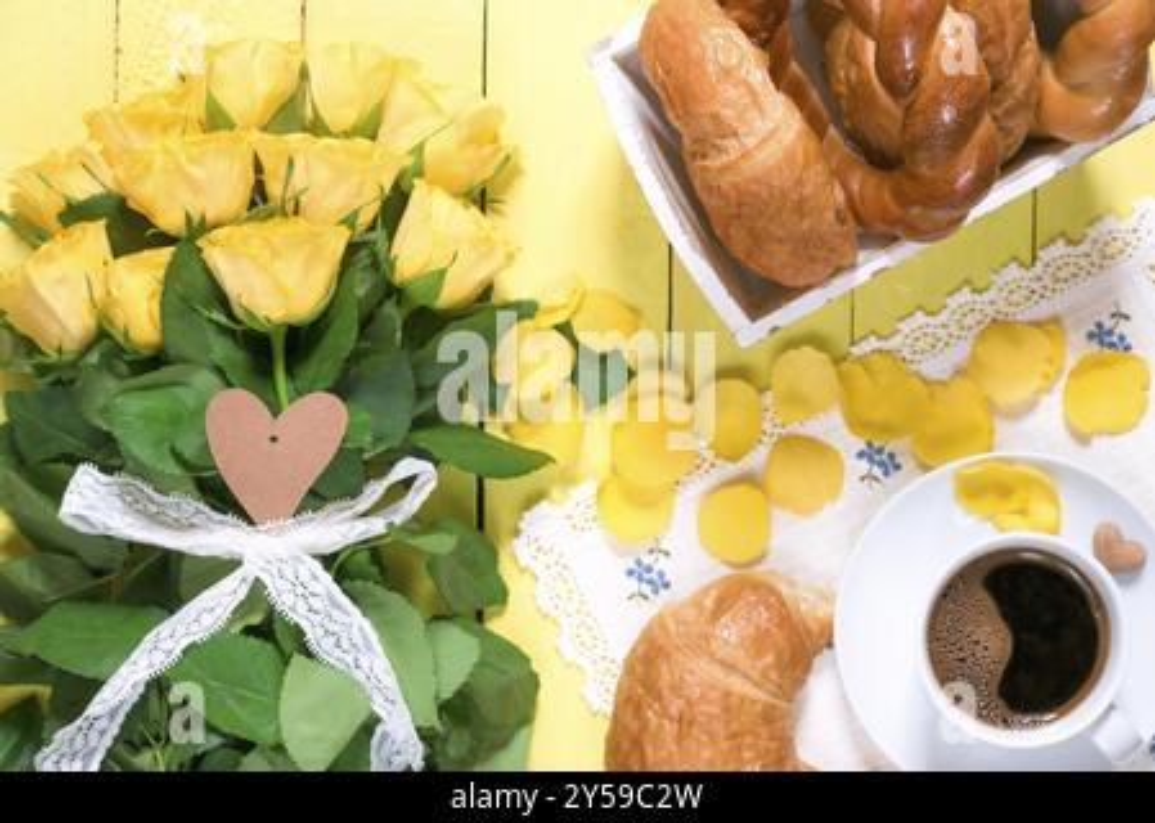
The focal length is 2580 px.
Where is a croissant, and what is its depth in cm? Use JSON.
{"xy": [718, 680], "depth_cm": 112.4}
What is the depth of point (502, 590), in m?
1.15
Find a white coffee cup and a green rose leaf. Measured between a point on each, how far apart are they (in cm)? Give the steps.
White coffee cup: at (1099, 695), depth ≈ 109.6 cm
Green rose leaf: at (207, 325), depth ≈ 107.7 cm
Offset in the image plane ≈ 40.7 cm
Depth offset = 109.6 − 107.7 = 1.9 cm
Distance = √(offset in the image plane² + depth offset²) = √(40.7² + 1.9²) = 40.7 cm
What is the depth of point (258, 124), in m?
1.12
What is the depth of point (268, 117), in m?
1.12
